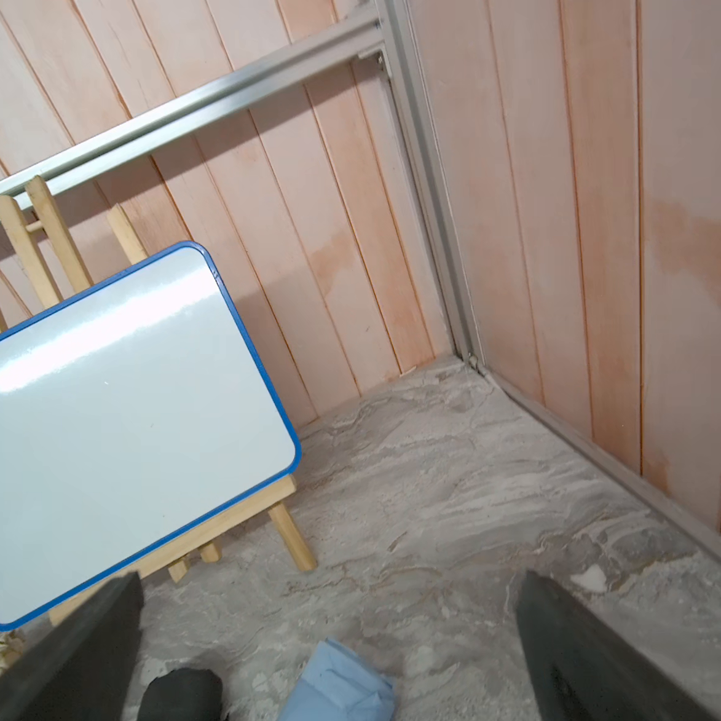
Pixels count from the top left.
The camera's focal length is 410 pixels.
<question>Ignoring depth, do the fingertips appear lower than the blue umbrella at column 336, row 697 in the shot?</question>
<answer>no</answer>
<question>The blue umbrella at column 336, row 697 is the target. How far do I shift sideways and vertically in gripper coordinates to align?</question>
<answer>right by 1 mm; down by 192 mm</answer>
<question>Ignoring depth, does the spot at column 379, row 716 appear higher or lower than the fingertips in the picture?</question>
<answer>lower</answer>
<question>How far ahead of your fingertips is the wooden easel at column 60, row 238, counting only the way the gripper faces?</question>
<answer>roughly 294 mm</answer>
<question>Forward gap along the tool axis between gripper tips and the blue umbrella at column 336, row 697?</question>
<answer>roughly 77 mm</answer>
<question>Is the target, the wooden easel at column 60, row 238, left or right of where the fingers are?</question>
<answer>left</answer>
